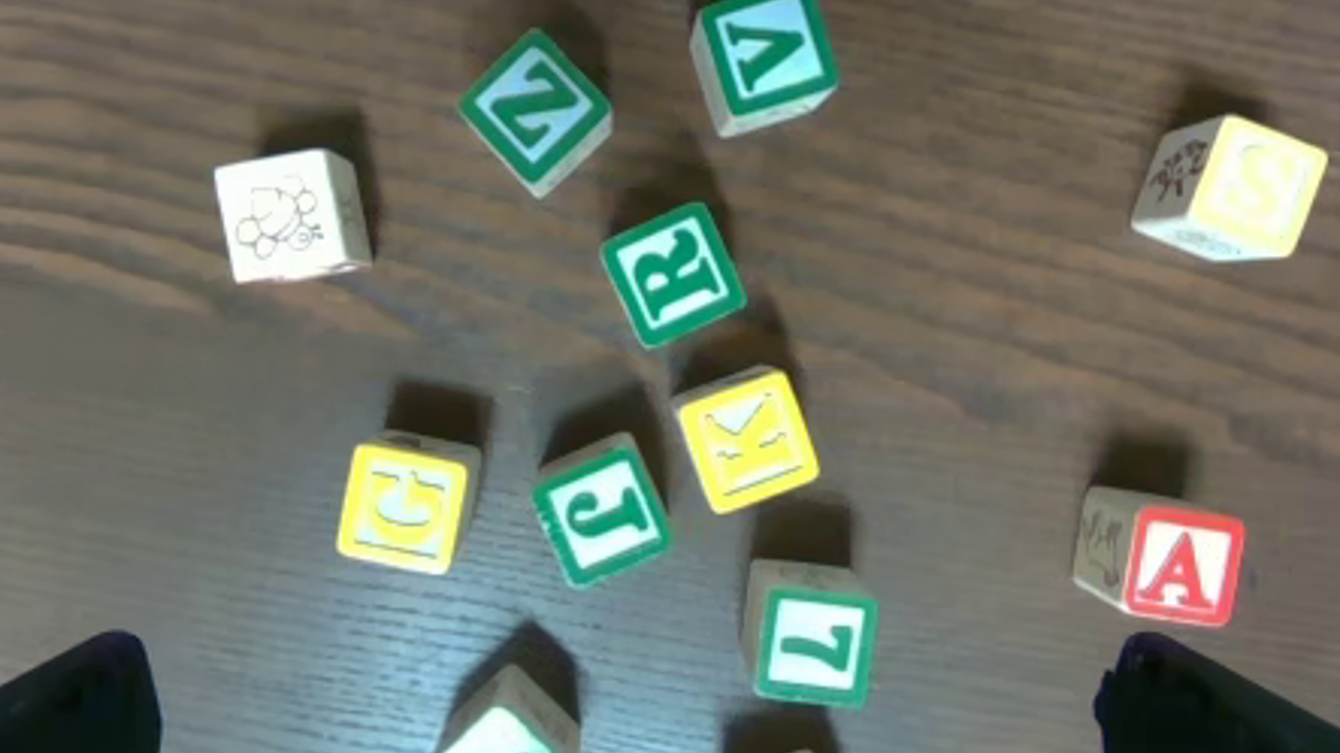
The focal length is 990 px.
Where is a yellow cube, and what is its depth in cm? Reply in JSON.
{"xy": [745, 430], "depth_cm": 25.6}
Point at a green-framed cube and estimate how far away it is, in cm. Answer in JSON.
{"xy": [536, 113], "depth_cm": 25.3}
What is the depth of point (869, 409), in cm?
28.6
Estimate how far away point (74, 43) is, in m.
0.281
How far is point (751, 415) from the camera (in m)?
0.256
